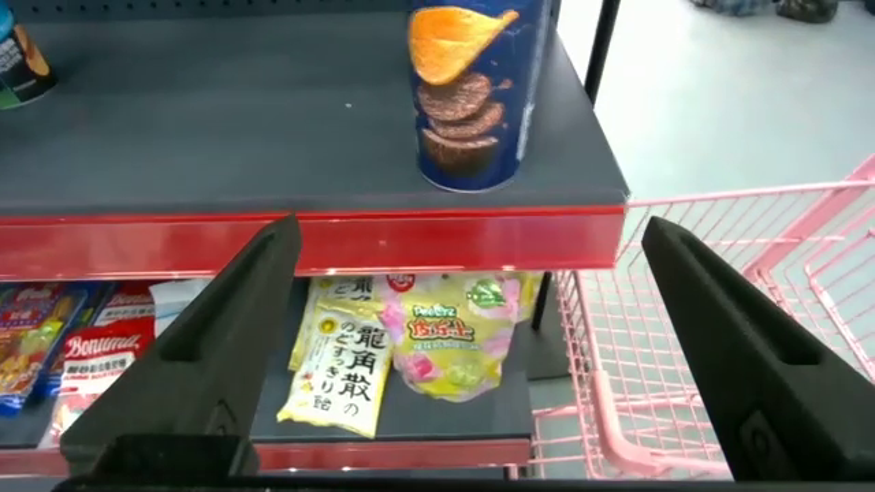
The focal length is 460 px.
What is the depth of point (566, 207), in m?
0.268
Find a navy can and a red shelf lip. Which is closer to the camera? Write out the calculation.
Navy can: pixel (475, 40), depth ≈ 20.4 cm
Red shelf lip: pixel (521, 238), depth ≈ 27.3 cm
Depths: 20.4 < 27.3
Closer to the camera: navy can
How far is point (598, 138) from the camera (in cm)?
30.1
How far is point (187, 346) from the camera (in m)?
0.082
